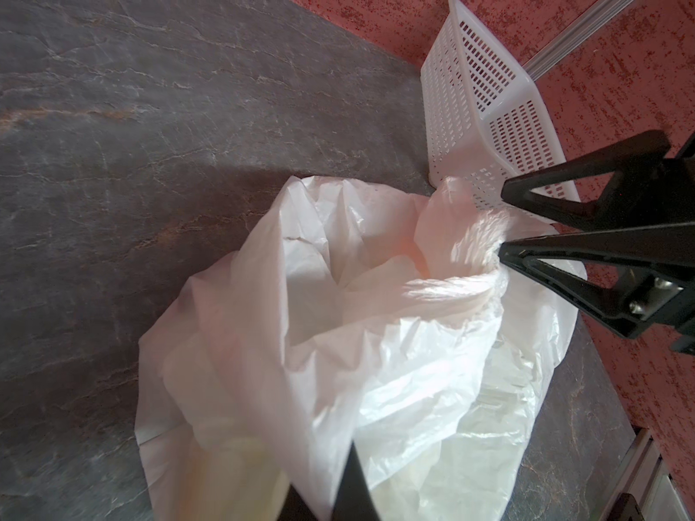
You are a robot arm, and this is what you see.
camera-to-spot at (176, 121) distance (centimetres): 24.2
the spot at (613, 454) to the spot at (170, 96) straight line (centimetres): 74.9
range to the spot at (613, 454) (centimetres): 48.9
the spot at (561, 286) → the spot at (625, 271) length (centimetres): 2.8
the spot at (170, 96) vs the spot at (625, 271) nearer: spot at (625, 271)
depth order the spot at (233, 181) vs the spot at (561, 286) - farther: spot at (233, 181)
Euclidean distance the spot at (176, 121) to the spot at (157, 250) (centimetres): 11.5
